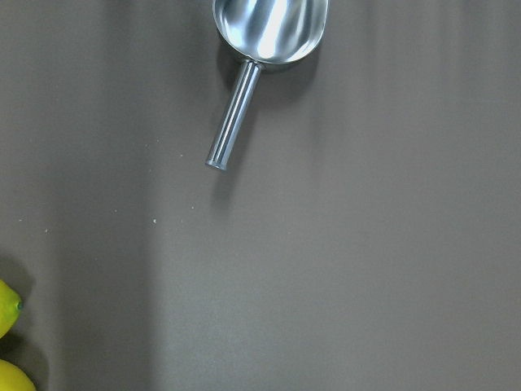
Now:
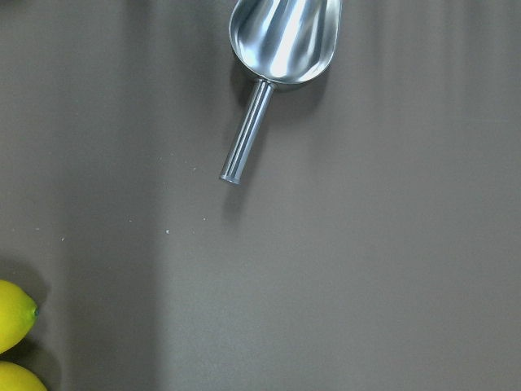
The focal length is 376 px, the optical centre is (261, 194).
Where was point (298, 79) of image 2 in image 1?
[287, 59]
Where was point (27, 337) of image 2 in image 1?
[11, 331]
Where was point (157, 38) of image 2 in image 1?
[139, 20]
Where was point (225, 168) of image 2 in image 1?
[211, 153]
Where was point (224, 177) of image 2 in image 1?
[210, 162]
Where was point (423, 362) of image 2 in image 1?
[420, 350]
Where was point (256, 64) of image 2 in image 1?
[242, 45]
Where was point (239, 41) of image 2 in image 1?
[224, 21]
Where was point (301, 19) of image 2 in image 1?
[289, 1]
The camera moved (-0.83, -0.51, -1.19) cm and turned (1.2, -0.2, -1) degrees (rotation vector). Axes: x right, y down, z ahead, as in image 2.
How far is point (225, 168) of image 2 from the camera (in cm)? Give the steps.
Same point in image 1: (211, 153)
Lens distortion: small
With the camera's turn undone = (211, 153) rotated by (-1.2, 0.2, 1) degrees = (213, 160)
Parallax in x = 213 - 225 = -12 px
Pixels from centre = 213 - 261 = -48 px
Depth = (focal length * move right - pixels from centre * move ahead) / parallax = (376 * (-0.83) - (-48) * (-1.19)) / (-12) = (-312.08 - 57.12) / (-12) = -369.2 / (-12) = 30.8 cm
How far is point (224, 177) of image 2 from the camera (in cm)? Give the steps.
Same point in image 1: (210, 162)
Lens distortion: small
With the camera's turn undone = (210, 162) rotated by (-1.2, 0.2, 1) degrees = (212, 169)
Parallax in x = 212 - 224 = -12 px
Pixels from centre = 212 - 261 = -49 px
Depth = (focal length * move right - pixels from centre * move ahead) / parallax = (376 * (-0.83) - (-49) * (-1.19)) / (-12) = (-312.08 - 58.31) / (-12) = -370.39 / (-12) = 30.9 cm
